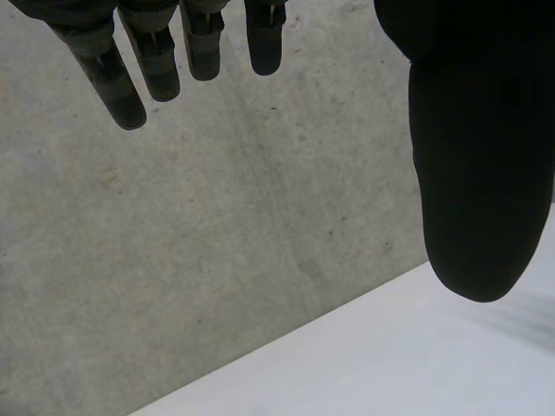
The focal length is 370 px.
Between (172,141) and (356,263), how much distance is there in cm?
44.4

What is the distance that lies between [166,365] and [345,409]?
1.191ft

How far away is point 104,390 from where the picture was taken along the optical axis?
652 millimetres

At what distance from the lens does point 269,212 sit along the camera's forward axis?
0.730 m

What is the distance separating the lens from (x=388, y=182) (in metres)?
0.803

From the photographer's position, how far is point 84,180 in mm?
637

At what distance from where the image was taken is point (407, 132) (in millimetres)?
818

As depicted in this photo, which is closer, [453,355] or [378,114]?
[453,355]

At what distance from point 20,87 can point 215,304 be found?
0.496 metres

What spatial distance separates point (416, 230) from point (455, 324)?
30.4 cm

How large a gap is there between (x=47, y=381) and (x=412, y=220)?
0.771m

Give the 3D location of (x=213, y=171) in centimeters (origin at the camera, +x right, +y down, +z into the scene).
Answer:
(-12.0, -6.8, 69.8)

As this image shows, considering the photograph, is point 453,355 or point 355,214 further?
point 355,214

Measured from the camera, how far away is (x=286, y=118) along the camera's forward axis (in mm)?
736

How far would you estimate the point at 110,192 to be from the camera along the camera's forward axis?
649 millimetres

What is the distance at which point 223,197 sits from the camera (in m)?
0.704

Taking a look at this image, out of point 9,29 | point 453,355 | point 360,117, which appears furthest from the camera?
point 360,117

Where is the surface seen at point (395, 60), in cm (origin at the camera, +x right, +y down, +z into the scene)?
(25.5, -31.9, 80.2)

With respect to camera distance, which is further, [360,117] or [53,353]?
[360,117]

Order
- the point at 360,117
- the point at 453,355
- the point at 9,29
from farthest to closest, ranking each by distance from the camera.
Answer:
the point at 360,117, the point at 9,29, the point at 453,355

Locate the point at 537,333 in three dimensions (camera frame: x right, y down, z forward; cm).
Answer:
(33.6, 16.2, 47.1)

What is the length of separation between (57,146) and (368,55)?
623 mm

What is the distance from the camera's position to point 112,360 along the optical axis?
25.81 inches
